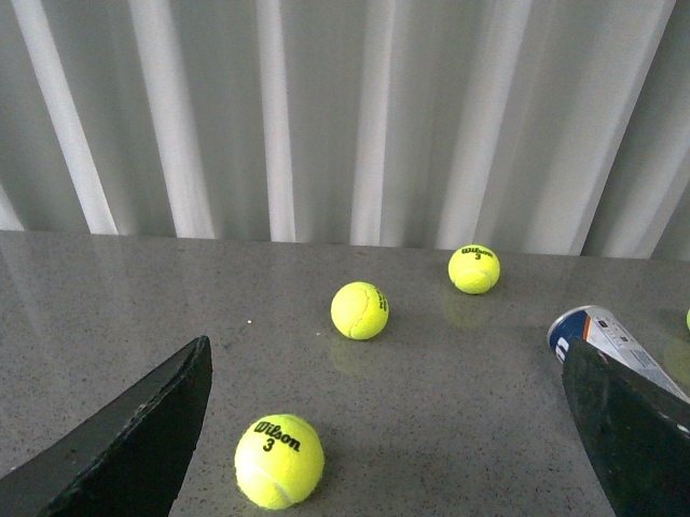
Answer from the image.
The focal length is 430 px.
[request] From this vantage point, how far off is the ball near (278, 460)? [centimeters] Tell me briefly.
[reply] Seen from the camera, the ball near (278, 460) lies at a depth of 31.0 cm.
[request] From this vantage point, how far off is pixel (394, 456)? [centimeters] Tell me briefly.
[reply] Seen from the camera, pixel (394, 456) lies at a depth of 38.0 cm.
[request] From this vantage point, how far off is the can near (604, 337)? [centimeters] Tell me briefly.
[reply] Seen from the camera, the can near (604, 337) lies at a depth of 39.1 cm.
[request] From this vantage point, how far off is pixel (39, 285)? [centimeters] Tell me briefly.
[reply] Seen from the camera, pixel (39, 285) lies at a depth of 57.0 cm.
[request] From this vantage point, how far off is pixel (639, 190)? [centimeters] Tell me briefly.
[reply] Seen from the camera, pixel (639, 190) lies at a depth of 66.5 cm.
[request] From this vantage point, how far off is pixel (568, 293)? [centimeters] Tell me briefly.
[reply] Seen from the camera, pixel (568, 293) lies at a depth of 62.5 cm.
